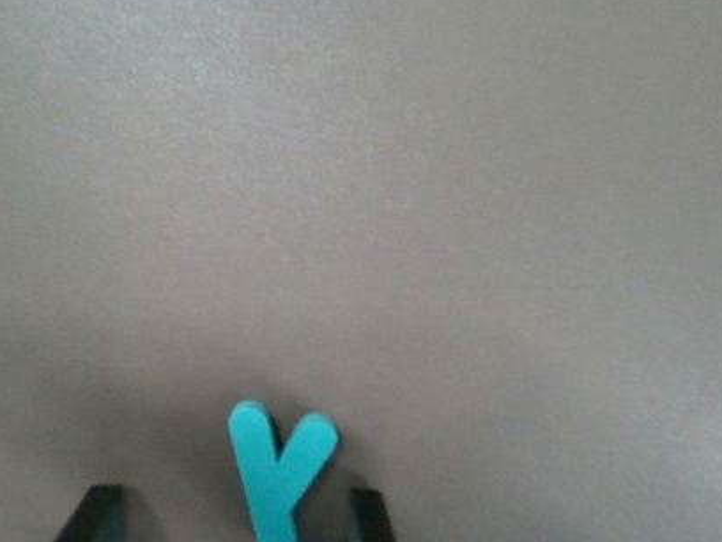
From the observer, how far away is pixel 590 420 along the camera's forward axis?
160 mm

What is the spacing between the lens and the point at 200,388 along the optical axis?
15.4cm

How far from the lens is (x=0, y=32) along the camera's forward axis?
0.487ft

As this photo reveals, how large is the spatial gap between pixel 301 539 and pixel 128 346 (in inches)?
2.36

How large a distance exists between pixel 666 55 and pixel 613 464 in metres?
0.092

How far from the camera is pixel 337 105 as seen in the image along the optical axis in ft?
0.506

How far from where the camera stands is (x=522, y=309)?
15.9cm

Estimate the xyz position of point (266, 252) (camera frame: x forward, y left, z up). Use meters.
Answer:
(0.154, 0.022, 0.004)

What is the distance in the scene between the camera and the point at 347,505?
0.157m

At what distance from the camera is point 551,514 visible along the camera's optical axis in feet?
0.527

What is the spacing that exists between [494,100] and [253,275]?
0.218 ft

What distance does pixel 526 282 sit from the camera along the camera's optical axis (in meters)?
0.158

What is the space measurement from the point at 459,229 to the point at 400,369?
0.112 feet

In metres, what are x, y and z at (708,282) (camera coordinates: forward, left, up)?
(0.161, -0.077, -0.003)

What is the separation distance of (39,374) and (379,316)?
8.0cm

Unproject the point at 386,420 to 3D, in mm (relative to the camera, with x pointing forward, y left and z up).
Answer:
(157, -5, -34)

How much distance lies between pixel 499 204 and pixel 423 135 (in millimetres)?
23

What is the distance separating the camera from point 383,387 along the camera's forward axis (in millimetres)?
157
